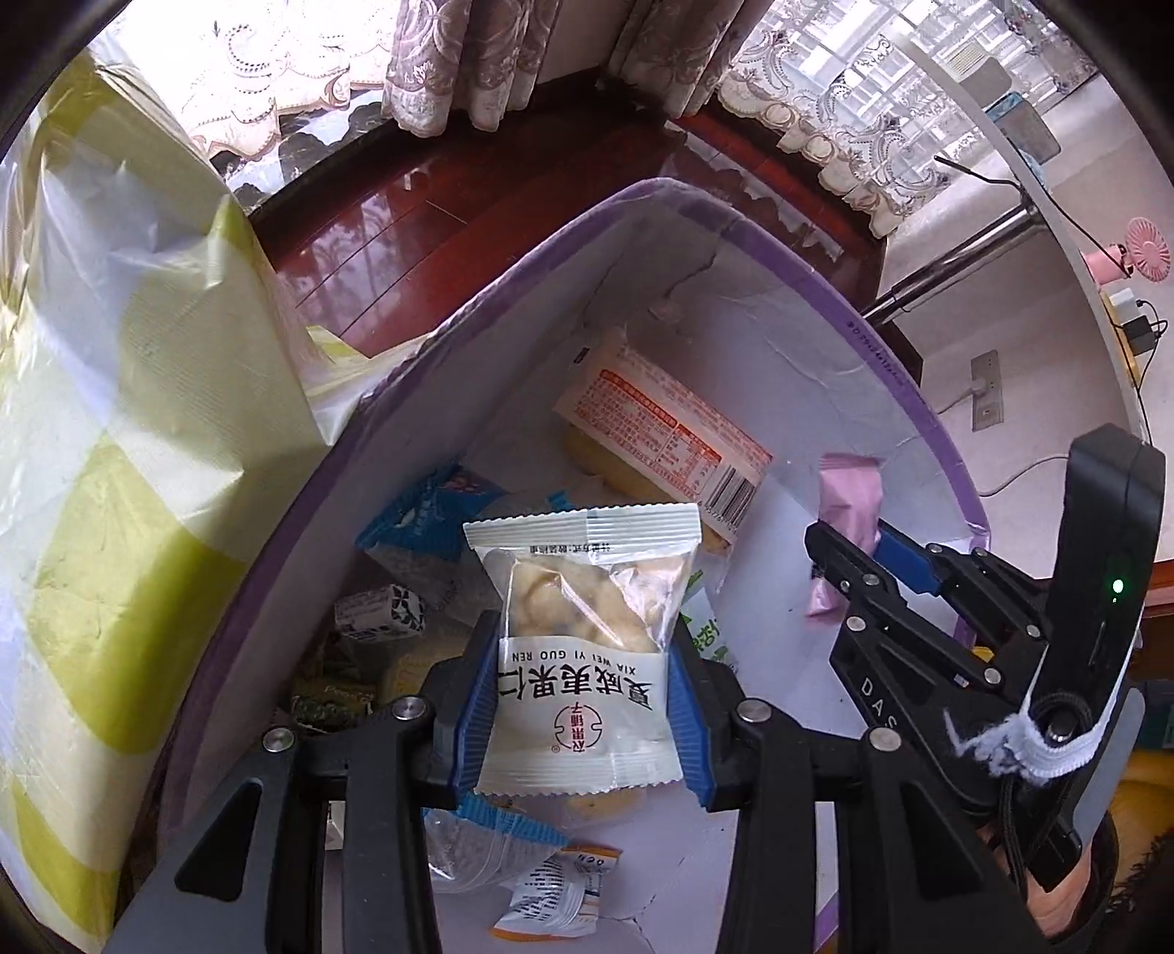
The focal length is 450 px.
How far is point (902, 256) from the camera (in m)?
0.901
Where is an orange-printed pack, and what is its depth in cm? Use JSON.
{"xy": [661, 426], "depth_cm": 19.0}
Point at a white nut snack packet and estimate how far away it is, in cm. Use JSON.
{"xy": [584, 646], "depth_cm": 10.5}
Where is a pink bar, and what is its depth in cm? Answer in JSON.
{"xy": [844, 507], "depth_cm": 16.7}
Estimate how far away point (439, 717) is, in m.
0.074
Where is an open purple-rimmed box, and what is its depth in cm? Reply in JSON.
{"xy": [771, 243], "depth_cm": 14.5}
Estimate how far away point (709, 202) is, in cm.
13.8
